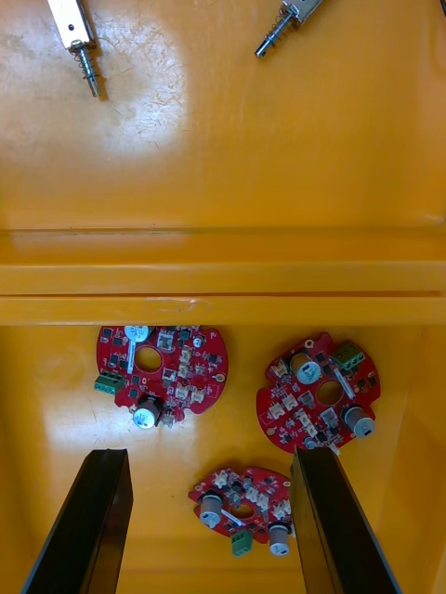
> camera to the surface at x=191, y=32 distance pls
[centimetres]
19.3 centimeters, roughly.
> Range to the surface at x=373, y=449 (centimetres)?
It's roughly 28.2 centimeters from the lens.
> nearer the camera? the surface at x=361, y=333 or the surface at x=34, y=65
Going with the surface at x=34, y=65.
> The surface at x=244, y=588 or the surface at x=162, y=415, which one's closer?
The surface at x=162, y=415, I think.
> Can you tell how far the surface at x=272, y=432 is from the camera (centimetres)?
Looks like 25.8 centimeters.
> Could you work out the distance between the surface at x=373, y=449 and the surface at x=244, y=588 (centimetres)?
Estimated: 17.6 centimeters.
